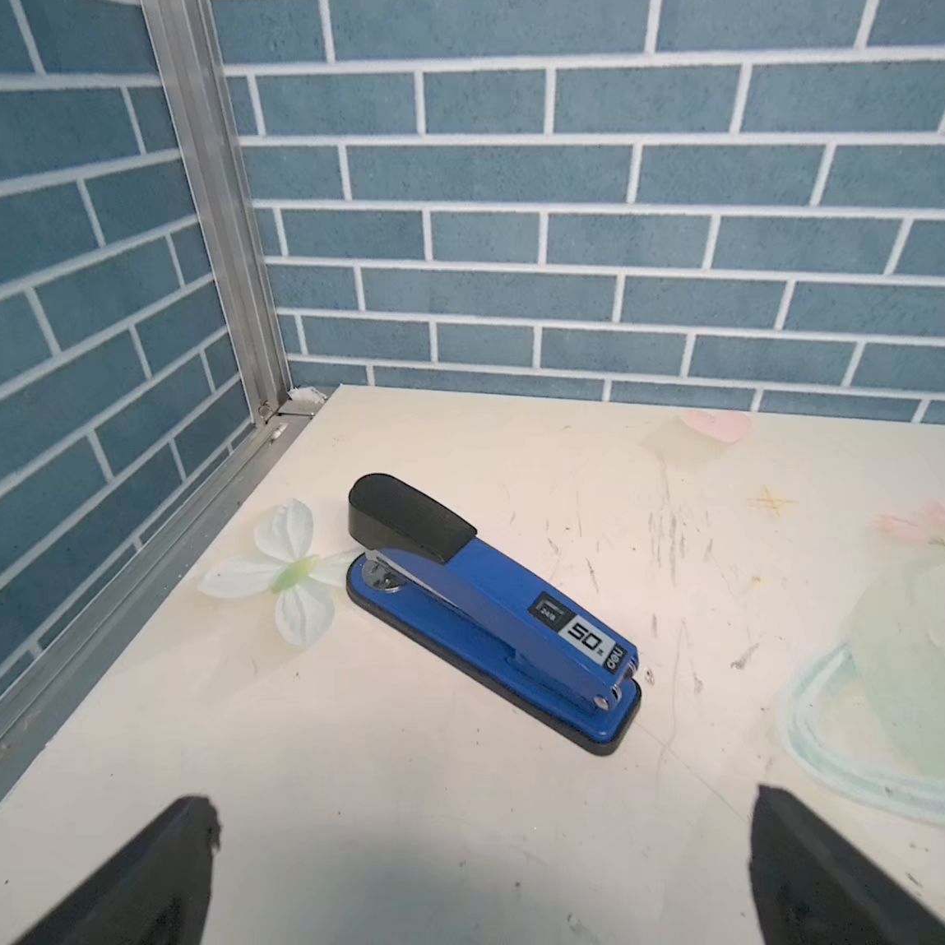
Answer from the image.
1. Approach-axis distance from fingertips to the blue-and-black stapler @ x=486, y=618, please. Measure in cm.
It's 12.0cm.
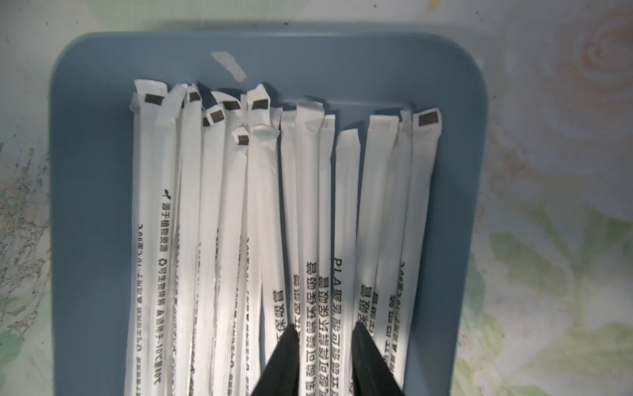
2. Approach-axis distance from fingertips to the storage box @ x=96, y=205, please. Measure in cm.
It's 4.4cm.
